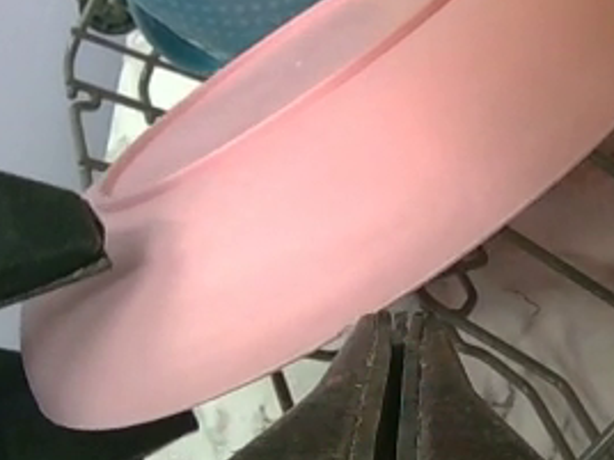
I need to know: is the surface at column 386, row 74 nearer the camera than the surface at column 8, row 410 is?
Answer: Yes.
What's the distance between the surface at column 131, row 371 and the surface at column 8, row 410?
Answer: 10.2cm.
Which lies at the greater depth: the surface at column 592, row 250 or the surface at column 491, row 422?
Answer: The surface at column 592, row 250.
